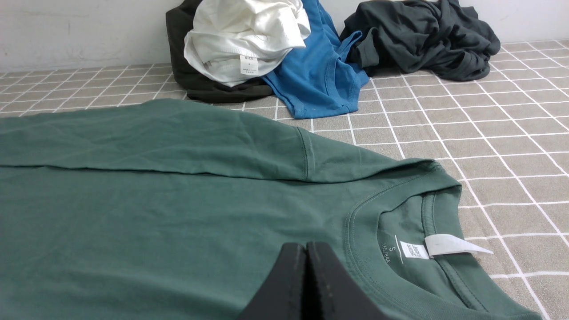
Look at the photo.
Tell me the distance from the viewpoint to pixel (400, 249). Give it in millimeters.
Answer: It's about 314 millimeters away.
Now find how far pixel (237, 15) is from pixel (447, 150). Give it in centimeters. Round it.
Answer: I get 35 centimeters.
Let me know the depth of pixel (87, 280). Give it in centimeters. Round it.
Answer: I'd estimate 32 centimeters.
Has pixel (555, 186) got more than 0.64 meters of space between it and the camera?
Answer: no
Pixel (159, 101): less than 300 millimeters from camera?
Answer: no
